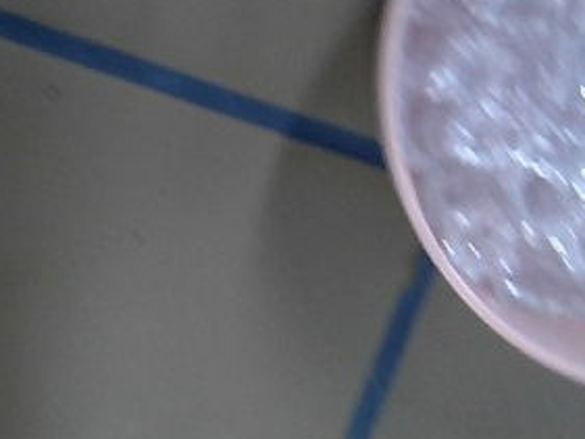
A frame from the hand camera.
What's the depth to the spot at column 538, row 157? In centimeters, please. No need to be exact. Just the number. 34
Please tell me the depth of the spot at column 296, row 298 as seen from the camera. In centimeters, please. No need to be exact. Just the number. 38
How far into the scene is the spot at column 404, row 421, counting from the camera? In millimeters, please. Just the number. 393
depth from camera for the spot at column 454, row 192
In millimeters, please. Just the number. 333
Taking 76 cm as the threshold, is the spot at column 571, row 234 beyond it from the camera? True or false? false
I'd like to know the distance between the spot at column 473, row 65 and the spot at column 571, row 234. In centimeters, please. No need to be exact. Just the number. 7
